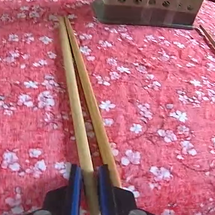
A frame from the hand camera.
As seen in the photo, which lies farther from the camera: pixel <157, 192> or pixel <151, 92>? pixel <151, 92>
Which is further into the scene, pixel <90, 170> or pixel <11, 17>? pixel <11, 17>
i need the depth for pixel <31, 3>
Report lengths in centimeters. Leave out the unit. 24.9
How far is pixel <90, 170> to pixel <11, 17>, in centimeters? Leave out the unit. 19.5
